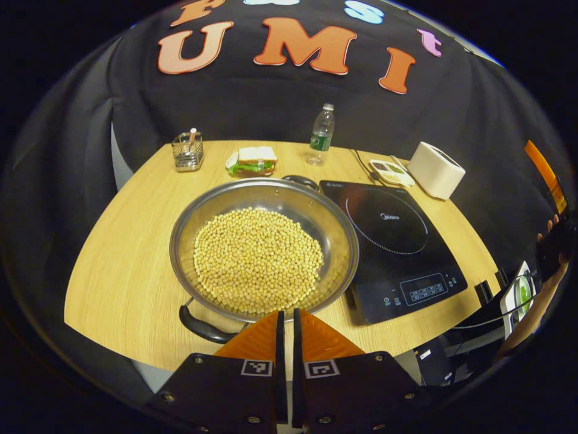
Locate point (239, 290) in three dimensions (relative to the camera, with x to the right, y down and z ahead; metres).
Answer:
(-0.068, 0.114, 0.240)

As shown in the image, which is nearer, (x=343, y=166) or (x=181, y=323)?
(x=181, y=323)

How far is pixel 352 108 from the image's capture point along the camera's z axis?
1.902 feet

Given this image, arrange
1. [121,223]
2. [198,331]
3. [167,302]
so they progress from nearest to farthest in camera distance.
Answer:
[198,331] → [167,302] → [121,223]

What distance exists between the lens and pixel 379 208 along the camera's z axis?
1.253 feet

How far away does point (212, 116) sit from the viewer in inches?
23.95

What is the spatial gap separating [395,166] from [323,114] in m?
0.363

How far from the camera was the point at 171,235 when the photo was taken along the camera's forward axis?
24.4cm

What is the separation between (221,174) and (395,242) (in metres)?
0.450

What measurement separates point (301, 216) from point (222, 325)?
0.811 feet

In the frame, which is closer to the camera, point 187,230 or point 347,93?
point 187,230

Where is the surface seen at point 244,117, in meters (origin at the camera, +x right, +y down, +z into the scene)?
(-0.167, -0.428, 0.623)

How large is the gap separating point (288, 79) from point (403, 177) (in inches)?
22.00

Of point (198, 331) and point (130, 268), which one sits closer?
point (198, 331)

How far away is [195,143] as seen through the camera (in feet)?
1.449

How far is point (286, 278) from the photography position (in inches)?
10.50

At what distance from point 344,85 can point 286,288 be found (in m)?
0.718

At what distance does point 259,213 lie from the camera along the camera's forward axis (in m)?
0.351

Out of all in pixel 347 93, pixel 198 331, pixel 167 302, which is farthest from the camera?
pixel 347 93

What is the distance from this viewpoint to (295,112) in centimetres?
60.9

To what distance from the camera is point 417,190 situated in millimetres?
557

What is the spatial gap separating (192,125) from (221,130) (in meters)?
0.133

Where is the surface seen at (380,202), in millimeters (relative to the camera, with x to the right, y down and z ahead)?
(206, -37, 398)
